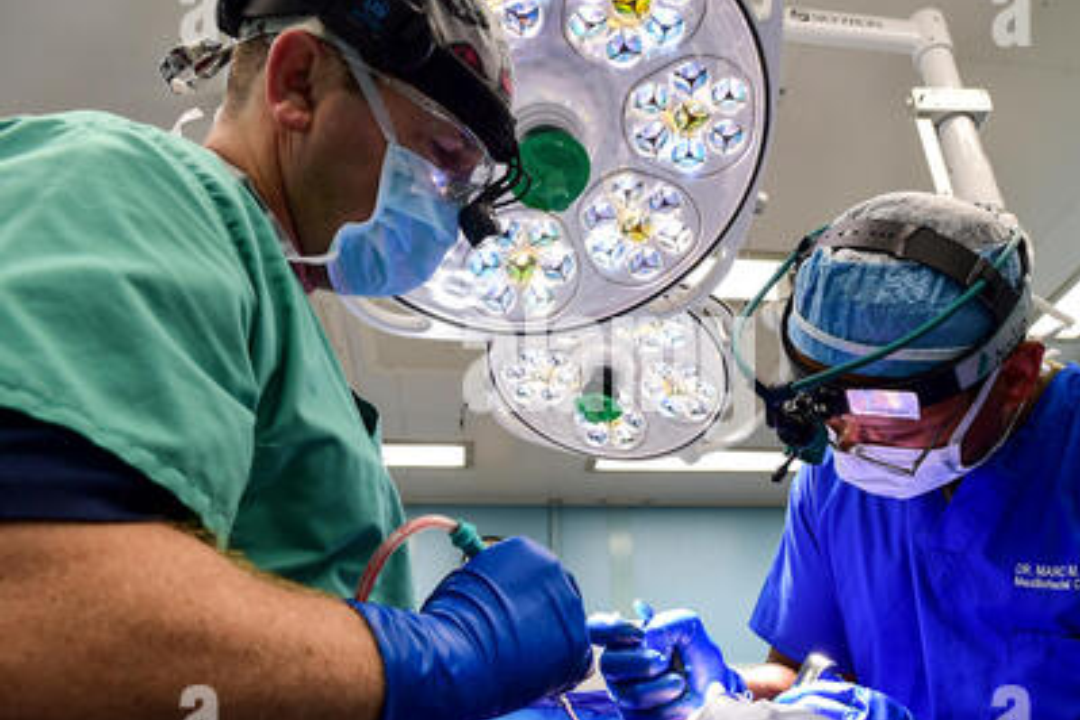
What depth would a depth sensor at the camera report for the surgical face mask at pixel (393,220), in inches?
Answer: 26.8
Quick question, how long is the headlamp headband at pixel (927,388), in inches?
Answer: 10.1
Any idea how wide the headlamp headband at pixel (927,388) is, in inches?
Answer: 6.7
How do the surgical face mask at pixel (393,220) and the clear safety glasses at pixel (423,131) compare in size? Which is bigger?
Answer: clear safety glasses
